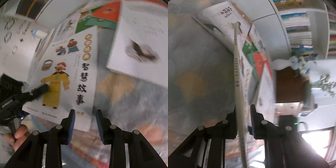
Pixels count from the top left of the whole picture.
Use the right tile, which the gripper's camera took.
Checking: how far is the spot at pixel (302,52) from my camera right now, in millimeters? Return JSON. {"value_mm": 552}
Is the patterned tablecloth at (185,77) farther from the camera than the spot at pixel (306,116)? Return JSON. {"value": false}
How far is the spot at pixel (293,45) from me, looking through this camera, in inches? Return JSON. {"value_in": 21.5}
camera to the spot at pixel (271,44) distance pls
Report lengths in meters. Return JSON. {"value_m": 0.551}
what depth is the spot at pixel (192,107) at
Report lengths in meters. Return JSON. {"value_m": 0.090}
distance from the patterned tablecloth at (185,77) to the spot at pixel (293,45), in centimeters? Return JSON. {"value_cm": 72.3}
